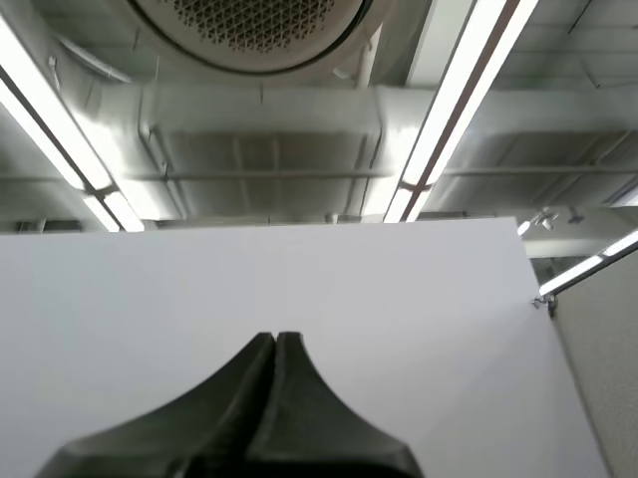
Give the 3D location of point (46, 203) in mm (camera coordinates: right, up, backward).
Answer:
(-1625, 232, -2258)

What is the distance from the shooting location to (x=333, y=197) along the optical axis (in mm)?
2335

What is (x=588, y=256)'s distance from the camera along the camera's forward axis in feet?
9.811

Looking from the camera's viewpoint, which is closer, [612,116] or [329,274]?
[329,274]

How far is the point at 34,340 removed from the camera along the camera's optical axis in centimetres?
52.2

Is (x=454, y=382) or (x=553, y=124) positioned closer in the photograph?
(x=454, y=382)

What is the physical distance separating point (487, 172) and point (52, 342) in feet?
7.245

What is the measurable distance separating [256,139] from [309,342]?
1.569 metres

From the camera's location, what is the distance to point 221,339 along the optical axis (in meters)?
0.540

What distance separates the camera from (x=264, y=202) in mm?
2351

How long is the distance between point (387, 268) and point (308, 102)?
1583 mm

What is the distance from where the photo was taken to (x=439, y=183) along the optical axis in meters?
2.253

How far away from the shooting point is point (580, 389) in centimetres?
54.5

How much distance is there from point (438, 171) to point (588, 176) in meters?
1.139

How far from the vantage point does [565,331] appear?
57.4 centimetres

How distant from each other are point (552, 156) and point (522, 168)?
160mm

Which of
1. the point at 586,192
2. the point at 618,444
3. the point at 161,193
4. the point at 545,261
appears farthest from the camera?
the point at 545,261

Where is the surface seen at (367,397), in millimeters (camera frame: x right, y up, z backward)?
(62, -210, -520)

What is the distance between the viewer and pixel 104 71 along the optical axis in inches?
76.09

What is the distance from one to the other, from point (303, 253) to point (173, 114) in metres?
1.617

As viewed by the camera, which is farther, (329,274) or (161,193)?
(161,193)

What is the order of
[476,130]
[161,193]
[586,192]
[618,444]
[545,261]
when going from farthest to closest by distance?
[545,261] > [586,192] > [161,193] > [476,130] > [618,444]

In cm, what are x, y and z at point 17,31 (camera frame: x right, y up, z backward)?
(-112.6, 78.5, -142.3)
